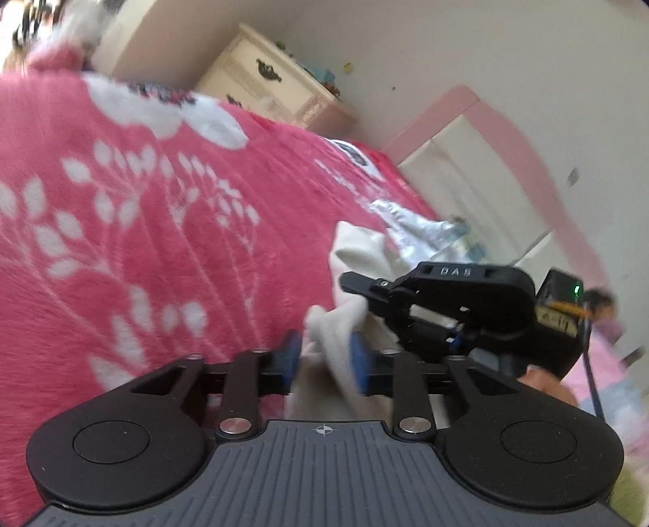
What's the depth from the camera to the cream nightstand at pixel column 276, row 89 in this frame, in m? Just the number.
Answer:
0.930
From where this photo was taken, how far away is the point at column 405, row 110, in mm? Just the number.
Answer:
1181
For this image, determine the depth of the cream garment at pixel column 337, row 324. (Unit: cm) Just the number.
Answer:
16.9
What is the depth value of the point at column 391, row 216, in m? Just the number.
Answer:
0.501
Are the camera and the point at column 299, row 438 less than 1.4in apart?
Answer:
No.
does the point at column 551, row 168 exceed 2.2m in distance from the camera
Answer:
No.
